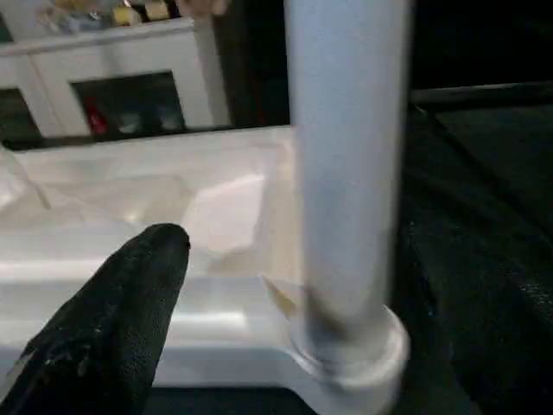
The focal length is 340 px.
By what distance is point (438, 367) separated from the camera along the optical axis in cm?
16.7

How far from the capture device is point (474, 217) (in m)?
0.27

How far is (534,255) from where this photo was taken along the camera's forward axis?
8.83 inches

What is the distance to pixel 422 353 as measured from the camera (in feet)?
0.58

